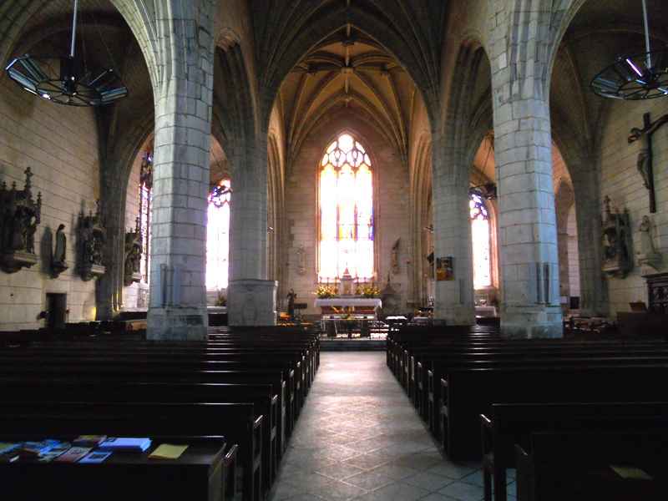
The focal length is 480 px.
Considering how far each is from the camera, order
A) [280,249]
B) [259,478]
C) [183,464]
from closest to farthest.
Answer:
[183,464]
[259,478]
[280,249]

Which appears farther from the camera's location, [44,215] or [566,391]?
[44,215]

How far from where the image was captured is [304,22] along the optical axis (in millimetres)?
18484

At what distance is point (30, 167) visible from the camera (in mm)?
14031

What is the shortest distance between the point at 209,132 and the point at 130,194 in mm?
11589

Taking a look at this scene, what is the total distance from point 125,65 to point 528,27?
13598 millimetres

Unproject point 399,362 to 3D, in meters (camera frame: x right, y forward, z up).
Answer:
(1.29, 9.43, -2.22)

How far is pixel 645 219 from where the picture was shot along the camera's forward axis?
15516mm

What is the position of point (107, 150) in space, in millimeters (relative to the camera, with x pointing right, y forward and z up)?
(-8877, 18719, 3907)

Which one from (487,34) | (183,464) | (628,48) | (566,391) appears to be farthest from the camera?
(628,48)

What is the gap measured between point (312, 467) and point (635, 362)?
11.3 ft

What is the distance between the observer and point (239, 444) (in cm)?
294

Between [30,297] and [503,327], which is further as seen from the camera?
[30,297]

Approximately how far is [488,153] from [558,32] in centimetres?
1771

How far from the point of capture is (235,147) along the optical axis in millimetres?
17125

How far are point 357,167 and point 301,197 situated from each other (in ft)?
13.0

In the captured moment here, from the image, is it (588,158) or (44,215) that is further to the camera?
(588,158)

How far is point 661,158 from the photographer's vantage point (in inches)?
590

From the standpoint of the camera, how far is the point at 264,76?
58.4 ft

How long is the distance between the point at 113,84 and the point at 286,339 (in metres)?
6.44

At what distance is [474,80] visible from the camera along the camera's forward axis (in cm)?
1644

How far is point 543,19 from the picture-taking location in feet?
34.9

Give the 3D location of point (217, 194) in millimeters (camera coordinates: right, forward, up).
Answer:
(-6990, 28688, 3382)
